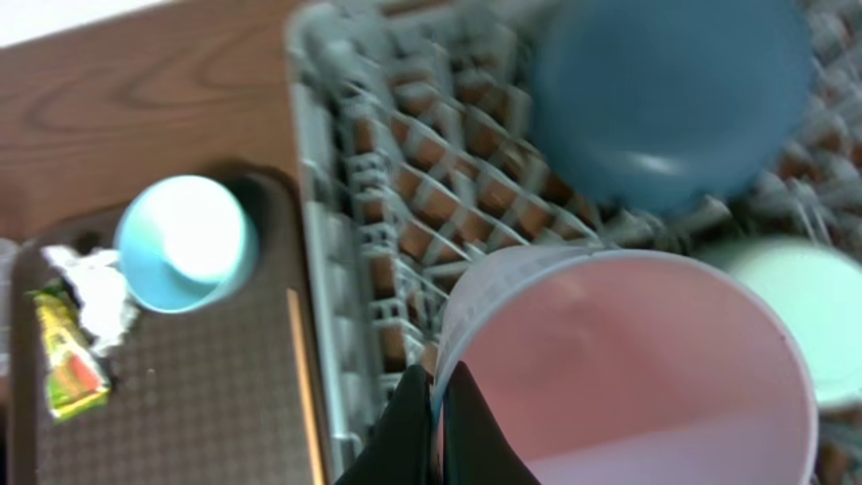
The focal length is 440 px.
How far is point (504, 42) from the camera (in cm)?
38.4
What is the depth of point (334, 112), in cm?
39.5
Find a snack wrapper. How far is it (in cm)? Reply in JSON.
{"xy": [76, 381], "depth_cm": 40.3}
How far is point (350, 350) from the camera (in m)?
0.322
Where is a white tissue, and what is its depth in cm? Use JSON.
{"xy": [109, 310], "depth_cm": 40.1}
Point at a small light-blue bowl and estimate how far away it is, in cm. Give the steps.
Pixel: (186, 228)
Opposite edges: (121, 269), (247, 216)
Span in pixels = sqrt((247 - 121)**2 + (269 - 216)**2) = 137 px
Physical span ~ 12.3 cm
Distance = focal length * physical span / span in pixels = 440 * 12.3 / 137 = 39.5 cm
